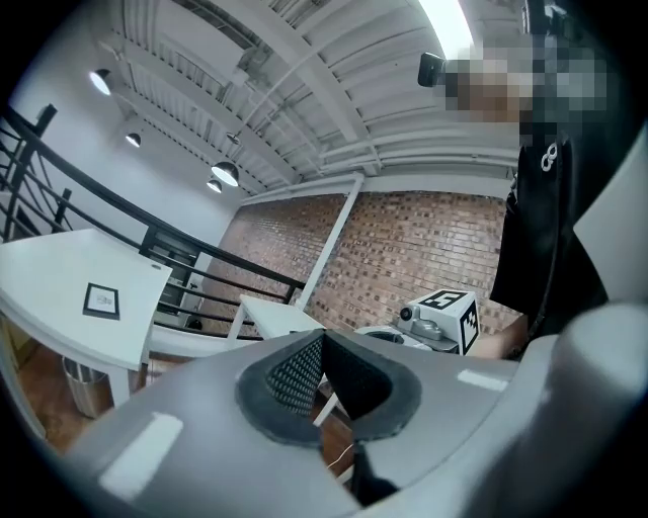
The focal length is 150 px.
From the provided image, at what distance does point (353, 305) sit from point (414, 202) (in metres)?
1.209

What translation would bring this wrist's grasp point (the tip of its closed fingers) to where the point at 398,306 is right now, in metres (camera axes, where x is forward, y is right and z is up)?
(1.028, 0.603, -0.350)

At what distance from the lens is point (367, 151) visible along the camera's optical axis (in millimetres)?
1656

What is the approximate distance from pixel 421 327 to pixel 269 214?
3.697m

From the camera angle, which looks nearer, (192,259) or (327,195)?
(327,195)

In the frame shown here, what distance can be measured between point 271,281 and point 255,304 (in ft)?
4.353

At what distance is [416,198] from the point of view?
1392mm

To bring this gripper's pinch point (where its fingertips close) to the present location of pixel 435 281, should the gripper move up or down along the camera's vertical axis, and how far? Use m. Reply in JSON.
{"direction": "down", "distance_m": 0.145}

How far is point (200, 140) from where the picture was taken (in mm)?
2701

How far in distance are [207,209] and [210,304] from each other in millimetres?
3333

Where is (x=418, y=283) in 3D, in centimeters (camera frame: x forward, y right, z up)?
(111.0, 77.2, -22.1)

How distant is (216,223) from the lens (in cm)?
496.0

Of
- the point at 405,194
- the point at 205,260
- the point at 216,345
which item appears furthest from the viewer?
the point at 205,260

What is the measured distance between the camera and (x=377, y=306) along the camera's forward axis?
4.094ft

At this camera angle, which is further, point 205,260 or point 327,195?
point 205,260

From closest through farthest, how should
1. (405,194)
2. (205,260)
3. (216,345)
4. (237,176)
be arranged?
(216,345)
(405,194)
(237,176)
(205,260)

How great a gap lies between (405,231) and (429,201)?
410mm

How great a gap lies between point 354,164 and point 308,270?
1.485 metres

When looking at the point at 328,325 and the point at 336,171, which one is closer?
the point at 328,325

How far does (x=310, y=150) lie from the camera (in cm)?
211.1

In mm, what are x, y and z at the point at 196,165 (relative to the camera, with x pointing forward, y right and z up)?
(3862, -4326, 3133)

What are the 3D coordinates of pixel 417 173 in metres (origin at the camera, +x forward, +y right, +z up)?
(1.496, 1.107, 0.979)

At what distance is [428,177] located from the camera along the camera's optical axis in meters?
1.374

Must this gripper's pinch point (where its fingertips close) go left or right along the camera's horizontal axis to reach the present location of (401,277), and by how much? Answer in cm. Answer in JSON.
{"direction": "right", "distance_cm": 65.9}

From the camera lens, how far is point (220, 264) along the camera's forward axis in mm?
4433

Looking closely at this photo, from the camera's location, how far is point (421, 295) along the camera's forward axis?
3.474 ft

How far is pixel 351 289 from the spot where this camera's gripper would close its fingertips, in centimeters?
140.2
